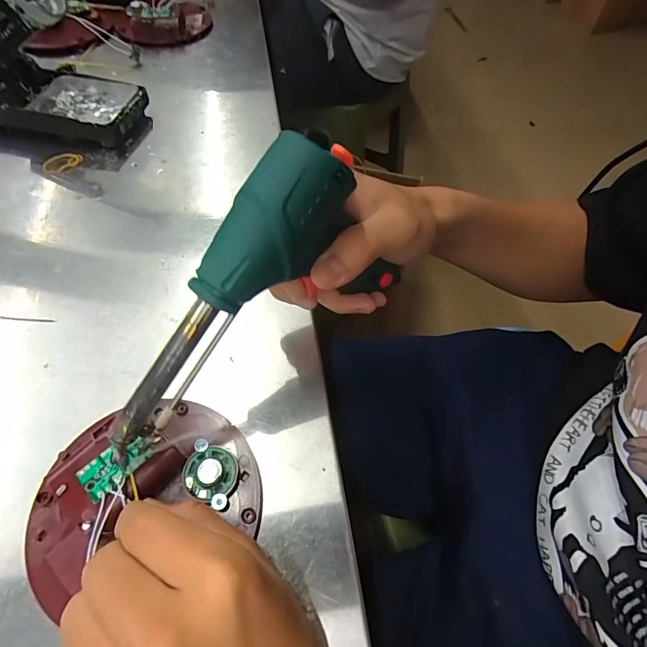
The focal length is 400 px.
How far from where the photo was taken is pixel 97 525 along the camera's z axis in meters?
0.20

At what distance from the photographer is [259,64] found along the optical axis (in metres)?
0.50

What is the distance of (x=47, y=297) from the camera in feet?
0.99

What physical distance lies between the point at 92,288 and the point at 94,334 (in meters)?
0.04

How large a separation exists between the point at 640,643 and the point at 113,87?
64.9 centimetres

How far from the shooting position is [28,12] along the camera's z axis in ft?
1.09

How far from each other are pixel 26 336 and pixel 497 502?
0.42 meters

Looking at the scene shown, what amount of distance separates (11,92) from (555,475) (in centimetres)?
60.8

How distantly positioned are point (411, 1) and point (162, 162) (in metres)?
0.69

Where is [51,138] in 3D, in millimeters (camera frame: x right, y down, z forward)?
(-275, -188, 407)

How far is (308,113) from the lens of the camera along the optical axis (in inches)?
39.71

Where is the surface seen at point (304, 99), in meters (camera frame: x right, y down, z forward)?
(-0.046, -0.546, 0.979)

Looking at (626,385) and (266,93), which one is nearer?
(626,385)

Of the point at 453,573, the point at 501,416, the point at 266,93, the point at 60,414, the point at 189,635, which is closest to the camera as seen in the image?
the point at 189,635

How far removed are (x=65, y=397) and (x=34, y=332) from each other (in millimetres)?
61

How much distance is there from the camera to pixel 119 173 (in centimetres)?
38.4

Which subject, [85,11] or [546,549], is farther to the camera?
[85,11]

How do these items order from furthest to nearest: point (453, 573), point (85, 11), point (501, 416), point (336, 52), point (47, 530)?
point (336, 52)
point (85, 11)
point (501, 416)
point (453, 573)
point (47, 530)

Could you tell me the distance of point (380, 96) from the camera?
0.98 m

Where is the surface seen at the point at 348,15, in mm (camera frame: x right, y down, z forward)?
(56, -673, 877)

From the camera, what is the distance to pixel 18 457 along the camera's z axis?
0.24m

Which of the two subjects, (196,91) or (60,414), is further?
(196,91)

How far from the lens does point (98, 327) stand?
29.1 centimetres
